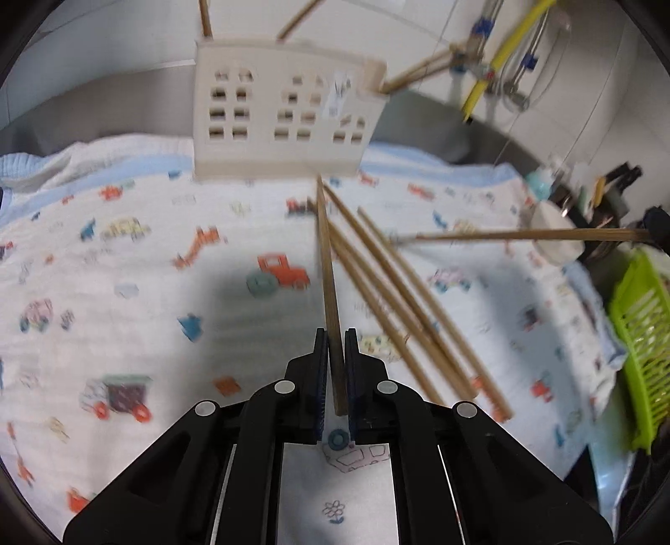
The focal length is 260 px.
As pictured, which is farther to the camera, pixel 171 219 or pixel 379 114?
pixel 379 114

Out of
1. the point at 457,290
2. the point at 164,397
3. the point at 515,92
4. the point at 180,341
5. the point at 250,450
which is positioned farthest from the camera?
the point at 515,92

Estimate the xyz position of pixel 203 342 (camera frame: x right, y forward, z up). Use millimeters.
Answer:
(-80, 137, -43)

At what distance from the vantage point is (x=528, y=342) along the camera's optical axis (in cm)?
21.3

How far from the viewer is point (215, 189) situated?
0.221 meters

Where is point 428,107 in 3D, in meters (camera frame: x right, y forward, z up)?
(0.151, 0.348, 0.270)

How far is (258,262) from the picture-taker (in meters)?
0.184

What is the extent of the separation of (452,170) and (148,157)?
488mm

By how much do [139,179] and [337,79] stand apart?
0.729ft

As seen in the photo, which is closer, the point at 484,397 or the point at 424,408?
the point at 424,408

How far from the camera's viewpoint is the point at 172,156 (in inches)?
9.00

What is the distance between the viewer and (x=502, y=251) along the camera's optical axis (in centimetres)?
30.4

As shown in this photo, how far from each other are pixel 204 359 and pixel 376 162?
32.9cm

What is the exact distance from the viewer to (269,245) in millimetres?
197

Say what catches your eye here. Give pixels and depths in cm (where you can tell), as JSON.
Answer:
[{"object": "green basket", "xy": [641, 336]}, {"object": "printed cloth", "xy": [126, 260], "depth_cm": 14.8}, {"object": "cream holder", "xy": [285, 113], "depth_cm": 19.8}]

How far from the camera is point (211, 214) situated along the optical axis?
0.201m

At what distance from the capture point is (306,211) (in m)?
0.235

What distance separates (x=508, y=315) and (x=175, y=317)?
0.298m
